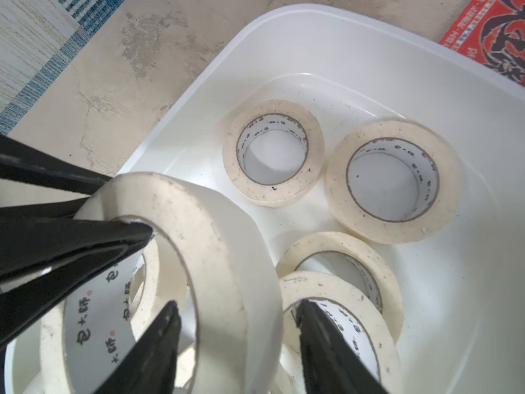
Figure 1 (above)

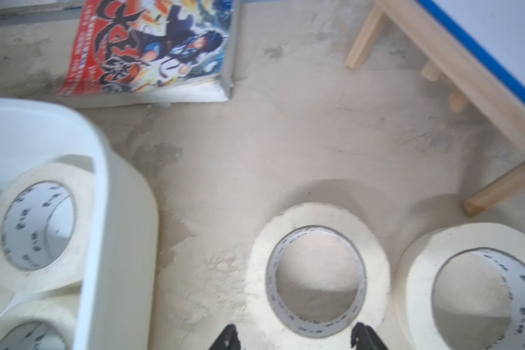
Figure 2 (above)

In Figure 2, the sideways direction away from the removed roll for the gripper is right.
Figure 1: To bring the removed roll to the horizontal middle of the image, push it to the left.
